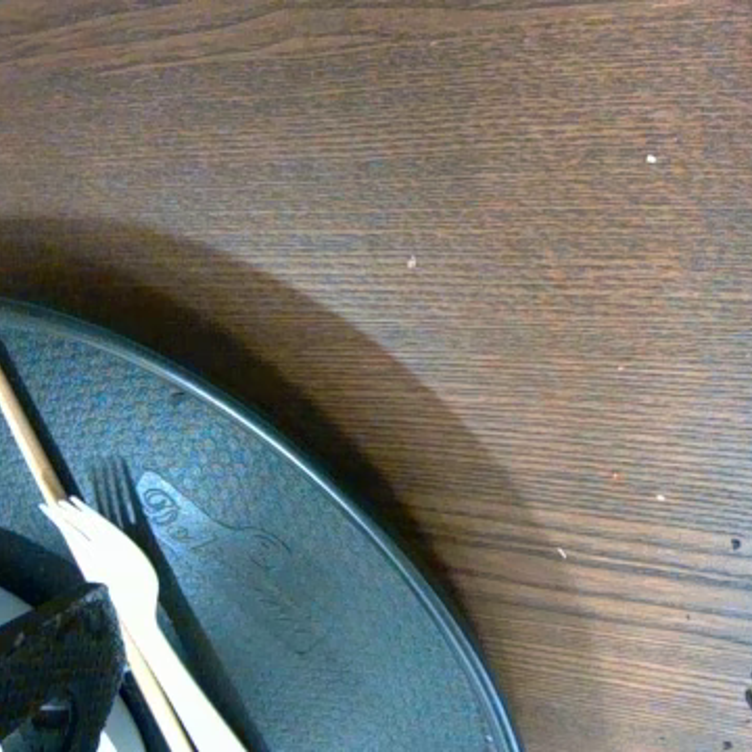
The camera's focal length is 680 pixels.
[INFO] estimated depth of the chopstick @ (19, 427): 9.6 inches
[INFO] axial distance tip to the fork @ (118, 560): 5.0 inches
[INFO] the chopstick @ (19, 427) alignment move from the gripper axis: left 6.0 inches, down 1.9 inches
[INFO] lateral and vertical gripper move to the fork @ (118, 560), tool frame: left 4.8 inches, down 3.8 inches
